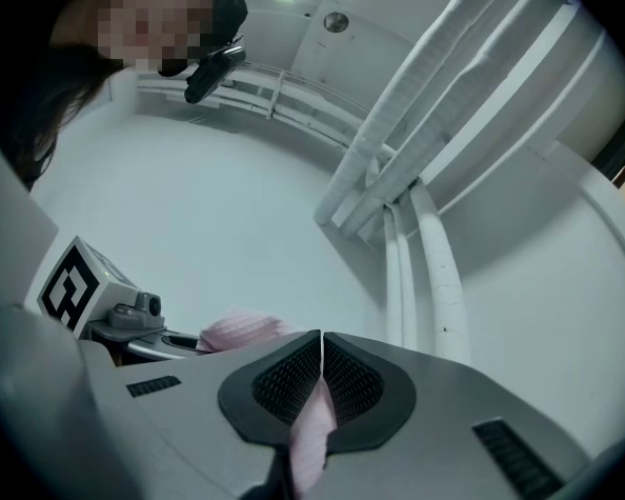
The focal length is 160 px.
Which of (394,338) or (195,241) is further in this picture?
(195,241)

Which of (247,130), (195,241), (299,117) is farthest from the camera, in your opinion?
(247,130)

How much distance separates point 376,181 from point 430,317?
2.264ft

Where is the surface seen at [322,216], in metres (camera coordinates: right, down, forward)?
(0.060, -0.207, 0.965)

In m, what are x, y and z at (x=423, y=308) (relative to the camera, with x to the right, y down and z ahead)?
(0.493, 0.264, 0.593)

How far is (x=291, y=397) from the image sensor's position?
6.8cm

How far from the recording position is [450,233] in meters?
0.601

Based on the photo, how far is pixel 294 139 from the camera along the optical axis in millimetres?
1537

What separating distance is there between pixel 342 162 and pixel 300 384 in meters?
0.831

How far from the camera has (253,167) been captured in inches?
41.51

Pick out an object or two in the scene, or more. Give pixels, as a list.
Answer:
- narrow pink strip (310, 435)

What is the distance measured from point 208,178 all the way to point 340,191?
2.666 ft

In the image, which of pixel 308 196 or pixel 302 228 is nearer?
pixel 302 228

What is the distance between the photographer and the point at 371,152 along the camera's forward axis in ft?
1.993

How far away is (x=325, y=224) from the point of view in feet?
3.349

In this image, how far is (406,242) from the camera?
58.6 cm

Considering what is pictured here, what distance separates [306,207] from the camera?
3.410 ft

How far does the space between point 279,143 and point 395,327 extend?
1696mm
